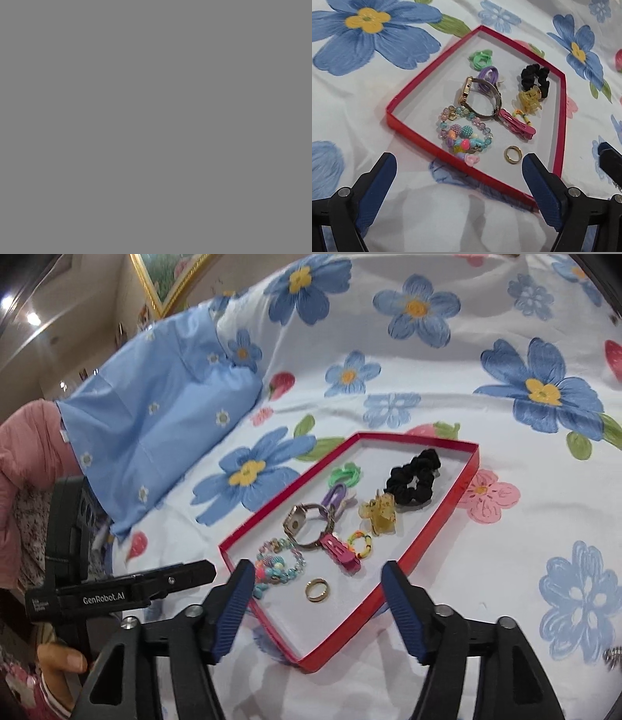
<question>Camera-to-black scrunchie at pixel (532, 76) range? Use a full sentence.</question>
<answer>Measured from the camera, the black scrunchie at pixel (532, 76) is 29.5 centimetres away.</answer>
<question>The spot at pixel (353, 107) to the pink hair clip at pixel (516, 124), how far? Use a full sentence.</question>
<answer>The 3D distance between the spot at pixel (353, 107) and the pink hair clip at pixel (516, 124) comes to 20.3 centimetres.</answer>
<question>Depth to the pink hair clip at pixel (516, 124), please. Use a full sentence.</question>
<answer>Relative to the camera, the pink hair clip at pixel (516, 124) sits at a depth of 23.7 centimetres.</answer>
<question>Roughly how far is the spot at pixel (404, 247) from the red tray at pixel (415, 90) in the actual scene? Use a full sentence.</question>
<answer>A string stretched from the spot at pixel (404, 247) to the red tray at pixel (415, 90) would measure 17.6 centimetres.</answer>
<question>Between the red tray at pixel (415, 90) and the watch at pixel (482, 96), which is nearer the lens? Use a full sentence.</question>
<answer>Looking at the watch at pixel (482, 96) and the red tray at pixel (415, 90), the camera sits closer to the red tray.</answer>
